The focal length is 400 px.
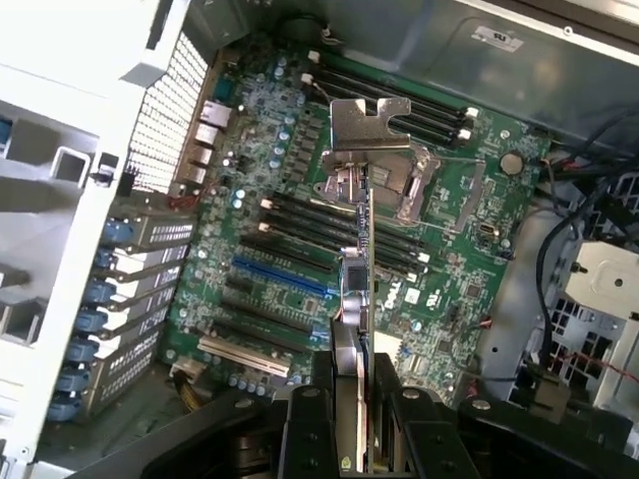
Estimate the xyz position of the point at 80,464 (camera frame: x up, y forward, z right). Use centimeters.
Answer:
(-13.6, 23.9, -14.5)

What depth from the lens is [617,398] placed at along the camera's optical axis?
28.8 cm

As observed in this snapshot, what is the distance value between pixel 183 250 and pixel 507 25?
0.970ft

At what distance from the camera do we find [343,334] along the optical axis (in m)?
0.14

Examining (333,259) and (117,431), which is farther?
(333,259)

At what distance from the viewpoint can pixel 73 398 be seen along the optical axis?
0.26 metres

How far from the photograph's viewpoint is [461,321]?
0.37 meters

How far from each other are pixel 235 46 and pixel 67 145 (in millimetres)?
193

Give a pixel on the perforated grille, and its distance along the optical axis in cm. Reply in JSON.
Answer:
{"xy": [169, 116], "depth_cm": 28.4}

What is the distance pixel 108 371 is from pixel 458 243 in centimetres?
30.4

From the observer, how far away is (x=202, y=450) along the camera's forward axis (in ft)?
0.28

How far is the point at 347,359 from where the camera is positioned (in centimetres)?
13.4

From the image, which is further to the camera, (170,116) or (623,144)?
(623,144)

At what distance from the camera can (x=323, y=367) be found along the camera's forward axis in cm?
13.2

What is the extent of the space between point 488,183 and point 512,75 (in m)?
0.10

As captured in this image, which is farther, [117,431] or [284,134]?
[284,134]

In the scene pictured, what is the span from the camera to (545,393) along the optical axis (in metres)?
0.30

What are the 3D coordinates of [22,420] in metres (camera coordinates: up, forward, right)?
(-0.102, 0.223, -0.167)
